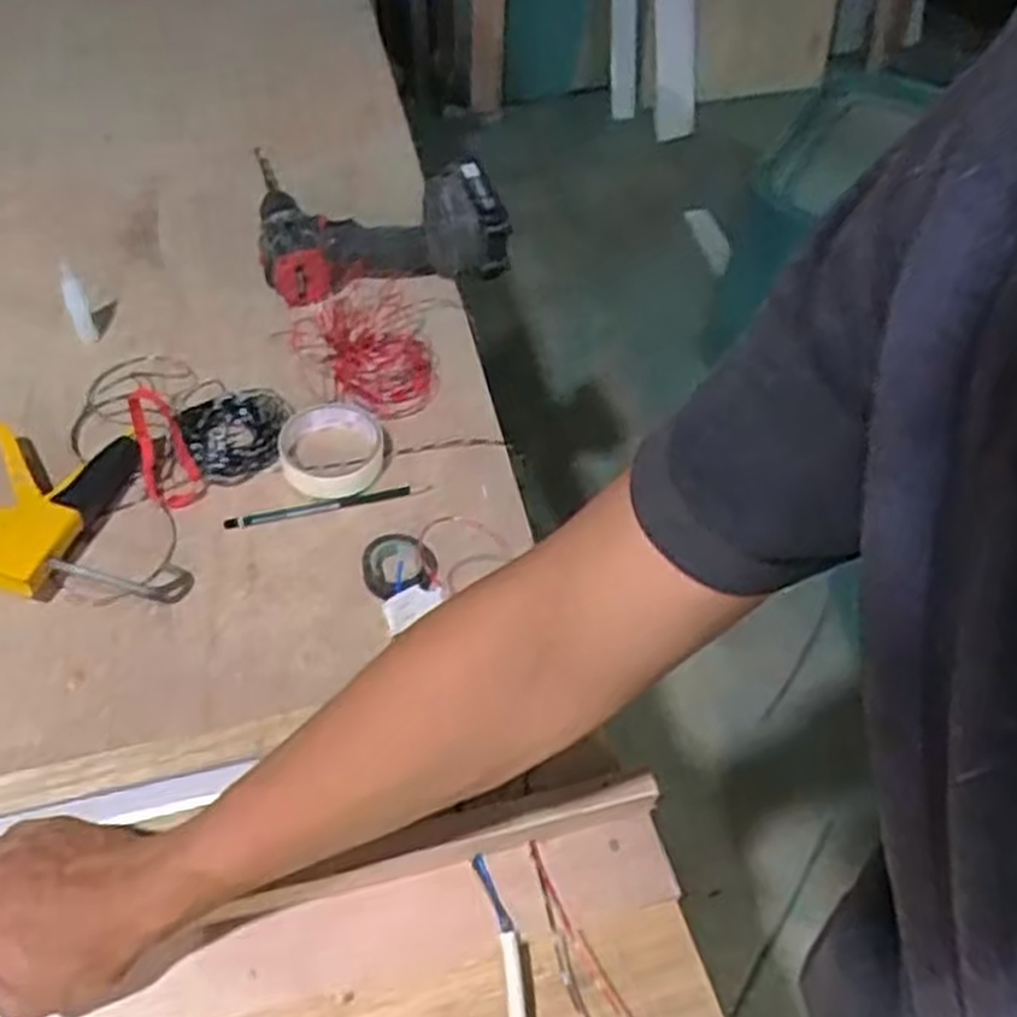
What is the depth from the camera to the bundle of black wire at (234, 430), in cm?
79.2
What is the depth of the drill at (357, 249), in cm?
92.8
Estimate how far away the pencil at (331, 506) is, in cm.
75.7
